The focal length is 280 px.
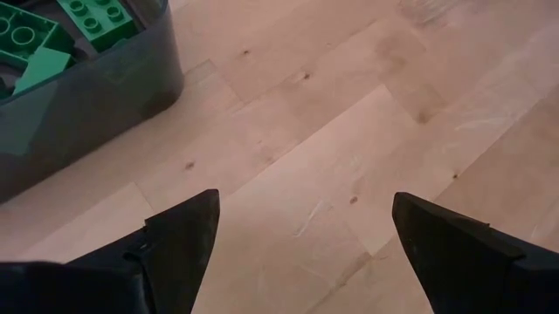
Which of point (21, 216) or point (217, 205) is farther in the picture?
point (21, 216)

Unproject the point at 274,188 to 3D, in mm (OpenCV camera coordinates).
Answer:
(-5, 20, 200)

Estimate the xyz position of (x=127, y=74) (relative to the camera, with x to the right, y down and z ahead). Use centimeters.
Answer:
(-7.9, -4.4, 14.5)

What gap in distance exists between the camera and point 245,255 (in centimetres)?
18.6

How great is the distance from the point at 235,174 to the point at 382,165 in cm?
10.9

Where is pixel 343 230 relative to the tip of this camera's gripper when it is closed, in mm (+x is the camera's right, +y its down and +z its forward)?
(33, 30, 88)

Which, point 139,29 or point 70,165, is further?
point 139,29

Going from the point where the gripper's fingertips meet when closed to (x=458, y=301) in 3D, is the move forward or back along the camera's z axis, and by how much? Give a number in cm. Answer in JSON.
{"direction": "back", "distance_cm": 3.7}

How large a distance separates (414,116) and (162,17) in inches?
7.53

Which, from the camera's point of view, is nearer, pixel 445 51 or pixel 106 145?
pixel 106 145

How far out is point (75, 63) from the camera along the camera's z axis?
18.1 centimetres

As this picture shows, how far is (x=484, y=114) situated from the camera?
235 millimetres

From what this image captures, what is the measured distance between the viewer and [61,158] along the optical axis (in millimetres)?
177

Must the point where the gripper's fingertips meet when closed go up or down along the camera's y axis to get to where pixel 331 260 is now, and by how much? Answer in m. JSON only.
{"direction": "down", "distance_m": 0.049}

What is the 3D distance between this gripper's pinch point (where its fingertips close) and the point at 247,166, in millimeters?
99

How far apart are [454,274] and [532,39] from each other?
0.302 m

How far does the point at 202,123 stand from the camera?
0.675 feet

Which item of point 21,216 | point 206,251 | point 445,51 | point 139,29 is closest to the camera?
point 206,251

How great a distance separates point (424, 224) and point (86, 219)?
19.5 centimetres

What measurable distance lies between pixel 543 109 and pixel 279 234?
0.252m

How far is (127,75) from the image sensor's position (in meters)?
0.146

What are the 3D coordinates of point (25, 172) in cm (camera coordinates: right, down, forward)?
(-15.1, 0.7, 16.5)

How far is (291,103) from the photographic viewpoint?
0.217 m

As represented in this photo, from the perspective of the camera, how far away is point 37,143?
0.150 metres

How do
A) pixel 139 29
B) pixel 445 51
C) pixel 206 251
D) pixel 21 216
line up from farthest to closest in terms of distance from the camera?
1. pixel 445 51
2. pixel 139 29
3. pixel 21 216
4. pixel 206 251

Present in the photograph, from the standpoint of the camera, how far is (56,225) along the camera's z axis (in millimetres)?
178

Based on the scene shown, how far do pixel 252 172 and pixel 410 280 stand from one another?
132 millimetres
